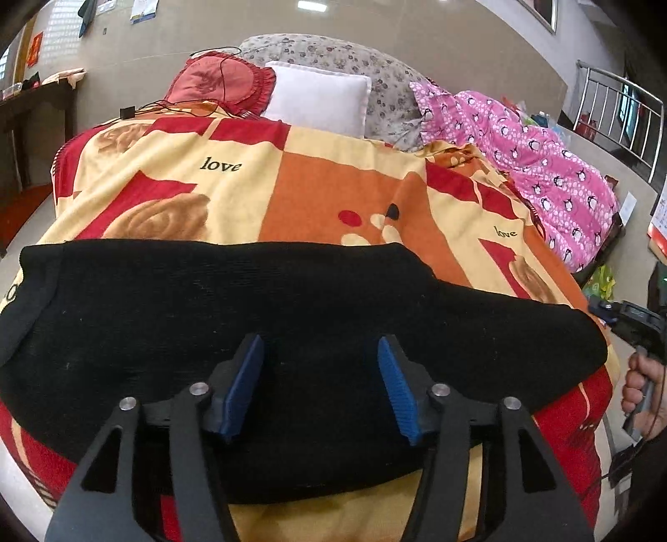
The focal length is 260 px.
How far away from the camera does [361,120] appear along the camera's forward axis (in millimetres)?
801

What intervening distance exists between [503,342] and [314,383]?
13.1 centimetres

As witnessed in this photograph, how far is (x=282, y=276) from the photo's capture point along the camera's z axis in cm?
13.9

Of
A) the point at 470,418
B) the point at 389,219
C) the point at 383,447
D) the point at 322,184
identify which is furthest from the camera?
the point at 322,184

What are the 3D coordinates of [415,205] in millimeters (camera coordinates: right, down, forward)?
(127, -90, 317)

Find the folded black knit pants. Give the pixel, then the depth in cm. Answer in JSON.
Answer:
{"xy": [292, 317], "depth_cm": 12.7}

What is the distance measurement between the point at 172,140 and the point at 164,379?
1.030ft

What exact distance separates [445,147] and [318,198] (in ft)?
2.37

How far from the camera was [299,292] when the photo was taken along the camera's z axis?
134 millimetres

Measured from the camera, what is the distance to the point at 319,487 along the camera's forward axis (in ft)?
0.25

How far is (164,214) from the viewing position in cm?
20.0

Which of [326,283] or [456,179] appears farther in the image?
[456,179]

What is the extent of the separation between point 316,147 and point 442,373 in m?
0.33

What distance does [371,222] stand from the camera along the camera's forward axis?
10.50 inches

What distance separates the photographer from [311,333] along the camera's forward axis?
4.87 inches

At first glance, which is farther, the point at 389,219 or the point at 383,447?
the point at 389,219

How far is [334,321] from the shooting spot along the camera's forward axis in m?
0.13

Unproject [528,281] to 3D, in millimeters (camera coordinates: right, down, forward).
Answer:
(294, 12, 273)
